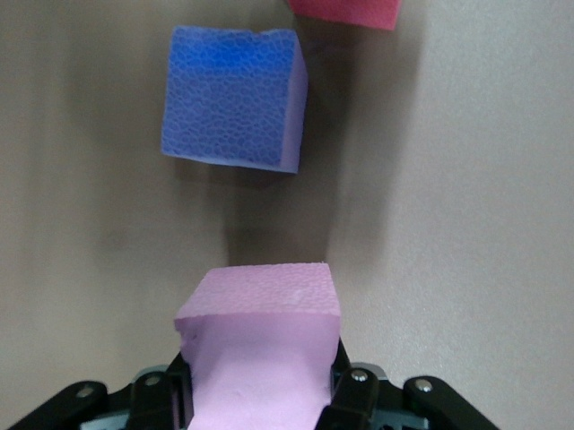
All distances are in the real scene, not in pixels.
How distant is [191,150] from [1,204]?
193 millimetres

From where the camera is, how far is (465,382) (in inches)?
7.87

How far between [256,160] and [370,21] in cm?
11.3

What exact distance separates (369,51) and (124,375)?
268 millimetres

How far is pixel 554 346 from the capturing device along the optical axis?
0.190 metres

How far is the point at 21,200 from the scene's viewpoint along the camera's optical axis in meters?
0.249

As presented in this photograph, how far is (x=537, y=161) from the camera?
187 millimetres

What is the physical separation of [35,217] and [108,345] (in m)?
0.107

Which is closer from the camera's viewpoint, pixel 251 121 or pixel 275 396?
pixel 275 396

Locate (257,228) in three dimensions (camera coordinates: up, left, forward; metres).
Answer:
(-0.008, 0.020, 0.217)

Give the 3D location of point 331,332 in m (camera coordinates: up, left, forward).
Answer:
(-0.042, -0.015, 0.126)

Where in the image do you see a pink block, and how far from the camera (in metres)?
[261,313], 0.125 metres

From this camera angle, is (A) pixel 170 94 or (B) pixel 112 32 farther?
(B) pixel 112 32

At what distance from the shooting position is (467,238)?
19.6 centimetres

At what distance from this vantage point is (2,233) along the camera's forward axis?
10.03 inches

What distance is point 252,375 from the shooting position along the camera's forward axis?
5.10 inches

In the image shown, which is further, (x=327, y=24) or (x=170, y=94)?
(x=327, y=24)

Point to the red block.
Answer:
[345,12]

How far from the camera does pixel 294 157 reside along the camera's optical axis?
0.625 ft
